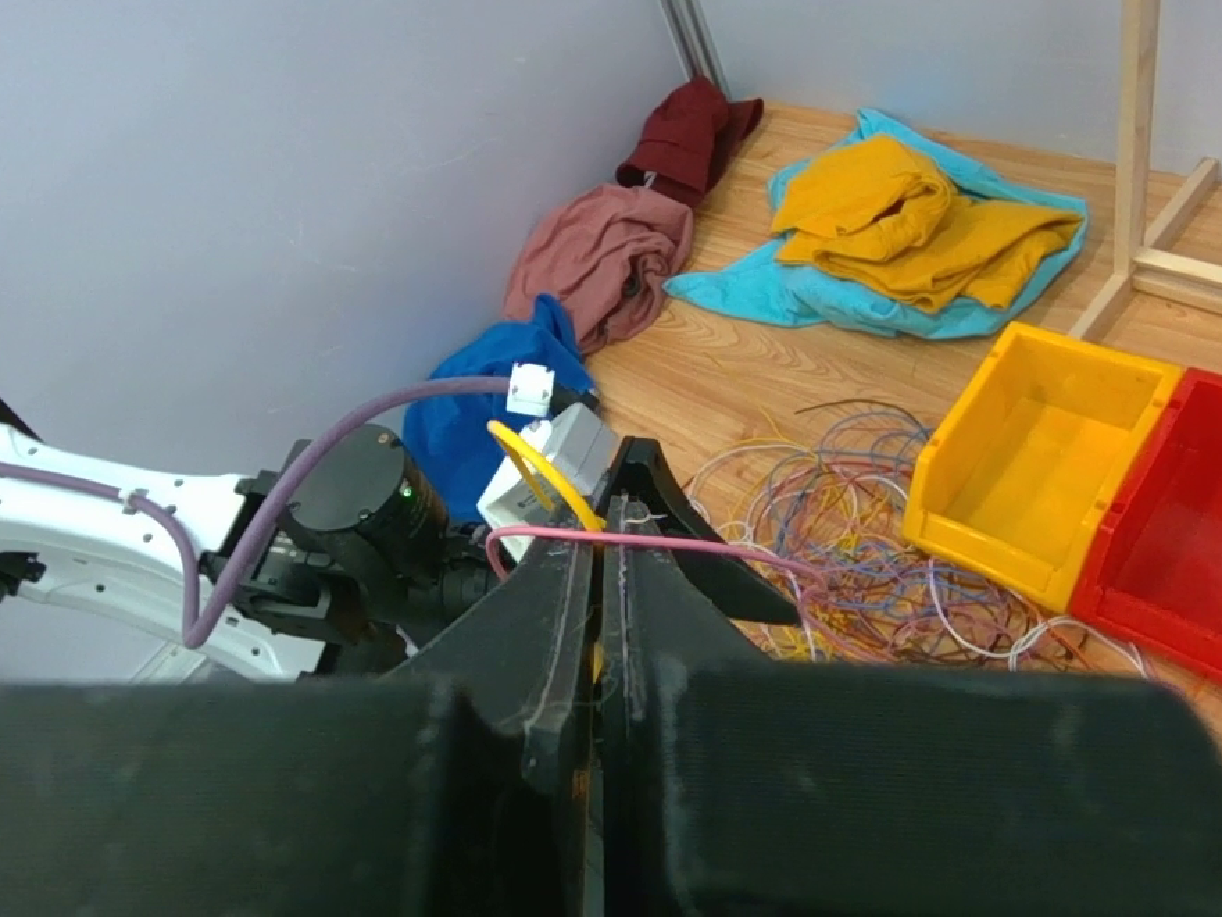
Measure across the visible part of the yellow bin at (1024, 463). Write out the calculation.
Real span ≈ 18.4 cm
Edge pixels: (973, 570), (1086, 343)
Apparent span = √((1086 − 973)² + (570 − 343)²) = 254 px
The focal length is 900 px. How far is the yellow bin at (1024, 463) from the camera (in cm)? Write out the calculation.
Distance from the camera = focal length × real span / apparent span = 900 × 18.4 / 254 = 65.2 cm
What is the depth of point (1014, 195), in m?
0.807
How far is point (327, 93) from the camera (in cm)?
82.7
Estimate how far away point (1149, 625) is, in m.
0.543
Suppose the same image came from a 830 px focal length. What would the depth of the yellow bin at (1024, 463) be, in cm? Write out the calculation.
Distance from the camera = focal length × real span / apparent span = 830 × 18.4 / 254 = 60.1 cm
